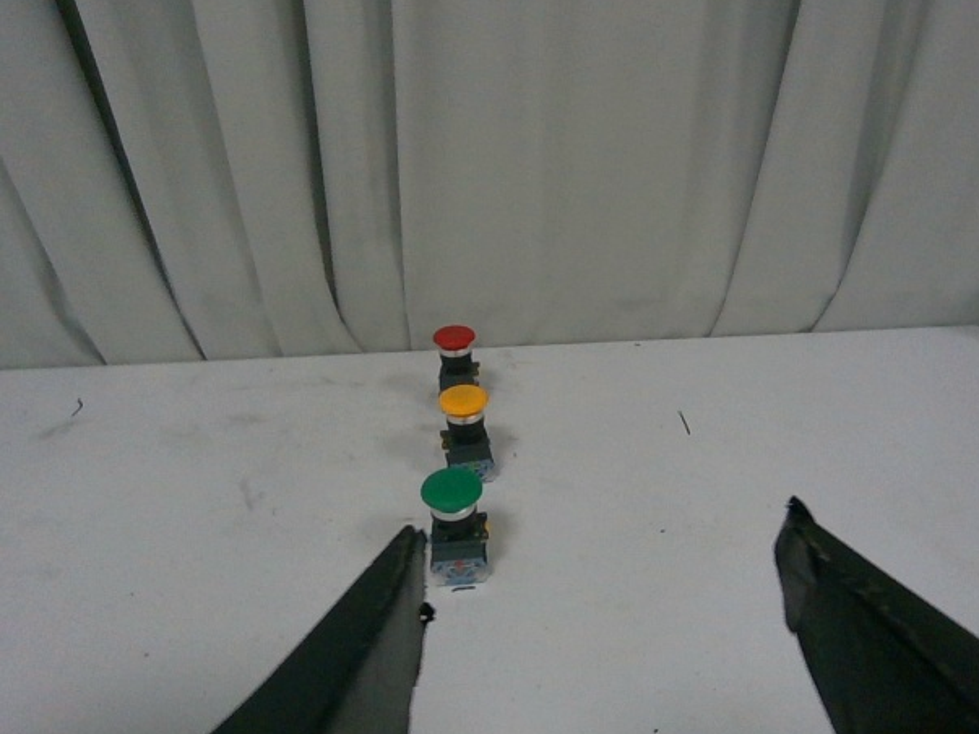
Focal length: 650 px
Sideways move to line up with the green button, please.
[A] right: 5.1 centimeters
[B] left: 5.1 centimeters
B

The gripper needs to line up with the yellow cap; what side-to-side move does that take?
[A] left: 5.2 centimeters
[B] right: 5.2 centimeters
A

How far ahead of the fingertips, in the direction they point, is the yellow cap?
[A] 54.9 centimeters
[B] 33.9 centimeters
B

